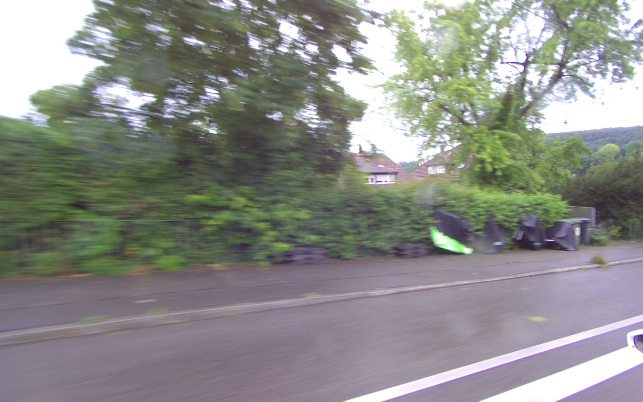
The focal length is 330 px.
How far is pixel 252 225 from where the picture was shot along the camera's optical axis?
6.80 m

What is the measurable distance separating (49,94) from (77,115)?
1.09m

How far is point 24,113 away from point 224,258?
534 centimetres

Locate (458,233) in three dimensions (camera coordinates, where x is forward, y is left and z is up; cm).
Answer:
(900, -368, -80)

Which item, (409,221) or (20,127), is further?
(409,221)

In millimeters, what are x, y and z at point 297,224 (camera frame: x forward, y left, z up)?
(7247, 573, -446)

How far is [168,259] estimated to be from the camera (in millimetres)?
5964

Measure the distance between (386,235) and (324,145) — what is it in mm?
2668

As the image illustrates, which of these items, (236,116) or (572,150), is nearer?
(236,116)

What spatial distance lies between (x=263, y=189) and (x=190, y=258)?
1911 mm

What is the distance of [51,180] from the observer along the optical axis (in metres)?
5.33

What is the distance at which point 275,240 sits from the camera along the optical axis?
7.04 meters

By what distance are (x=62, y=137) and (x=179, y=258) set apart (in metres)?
2.67

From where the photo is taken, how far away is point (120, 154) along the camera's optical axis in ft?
19.1

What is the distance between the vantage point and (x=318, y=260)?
7.18 metres

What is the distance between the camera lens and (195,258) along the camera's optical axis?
21.0ft

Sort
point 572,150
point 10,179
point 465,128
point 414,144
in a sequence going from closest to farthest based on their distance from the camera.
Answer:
point 10,179
point 465,128
point 414,144
point 572,150

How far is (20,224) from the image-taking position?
5224 mm

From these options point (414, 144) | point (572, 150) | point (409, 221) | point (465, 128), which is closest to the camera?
point (409, 221)

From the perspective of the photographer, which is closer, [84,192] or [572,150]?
[84,192]

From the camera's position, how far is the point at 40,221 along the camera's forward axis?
5348mm

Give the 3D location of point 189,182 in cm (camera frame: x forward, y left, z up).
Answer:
(636, 259, 38)

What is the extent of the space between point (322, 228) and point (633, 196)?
650 inches
